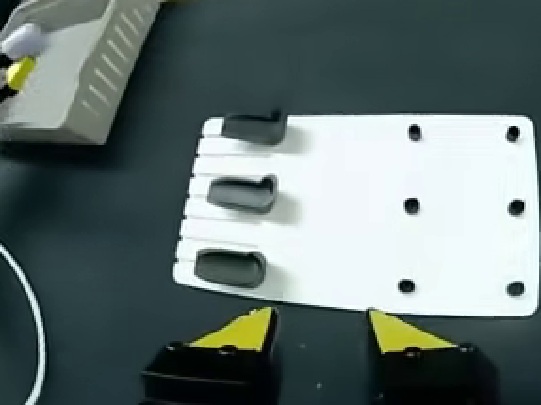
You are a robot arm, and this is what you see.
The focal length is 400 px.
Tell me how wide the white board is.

approx. 16 centimetres

